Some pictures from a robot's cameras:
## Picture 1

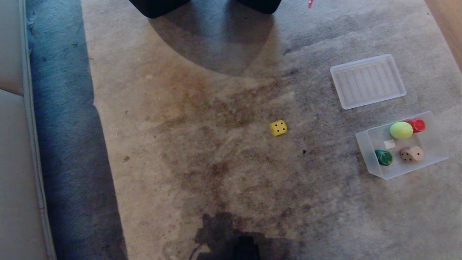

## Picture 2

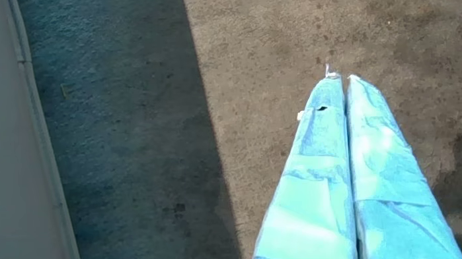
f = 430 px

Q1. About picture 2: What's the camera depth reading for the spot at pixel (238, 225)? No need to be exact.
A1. Approx. 58 cm.

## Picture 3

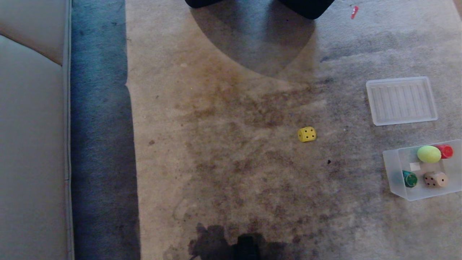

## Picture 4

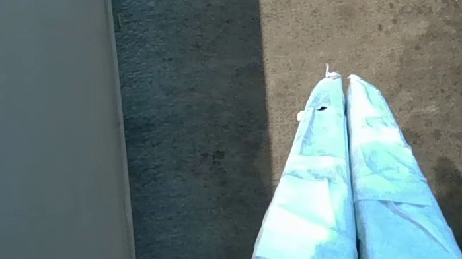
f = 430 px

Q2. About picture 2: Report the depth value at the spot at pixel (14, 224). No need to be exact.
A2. Approx. 38 cm.

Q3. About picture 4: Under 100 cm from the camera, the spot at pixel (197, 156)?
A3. Yes.

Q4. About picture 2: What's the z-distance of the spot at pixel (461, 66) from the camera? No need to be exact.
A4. Approx. 51 cm.

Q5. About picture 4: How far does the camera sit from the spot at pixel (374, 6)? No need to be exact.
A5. Approx. 52 cm.

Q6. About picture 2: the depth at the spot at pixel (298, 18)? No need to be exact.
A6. Approx. 54 cm.

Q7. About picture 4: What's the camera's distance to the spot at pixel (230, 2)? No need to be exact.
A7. Approx. 56 cm.

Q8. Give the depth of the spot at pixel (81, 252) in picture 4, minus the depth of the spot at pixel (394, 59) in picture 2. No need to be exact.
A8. -20 cm.

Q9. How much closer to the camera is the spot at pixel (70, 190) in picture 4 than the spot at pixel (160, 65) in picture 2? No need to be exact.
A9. 26 cm.

